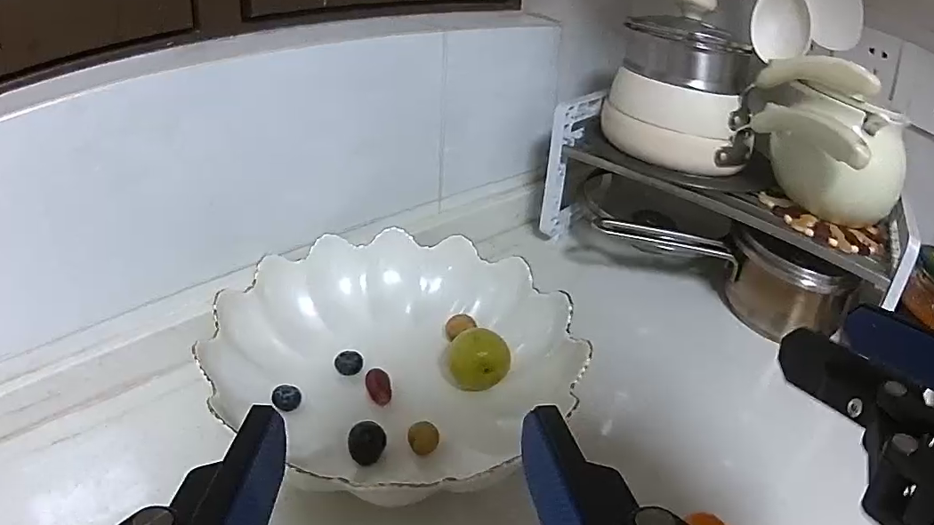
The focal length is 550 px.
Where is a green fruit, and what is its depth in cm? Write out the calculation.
Location: (480, 357)
Opposite edges: (448, 359), (511, 359)
Size in the image = 511 - 448 = 63 px
Real size ≈ 4.7 cm
Distance from the camera = focal length * real size / size in the image = 550 * 4.7 / 63 = 41.0 cm
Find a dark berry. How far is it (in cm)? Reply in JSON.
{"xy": [366, 437], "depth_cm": 35.5}
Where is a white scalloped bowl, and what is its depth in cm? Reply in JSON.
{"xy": [382, 301], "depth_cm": 49.7}
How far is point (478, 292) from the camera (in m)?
0.481
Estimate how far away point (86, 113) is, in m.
0.326
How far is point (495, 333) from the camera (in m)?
0.458
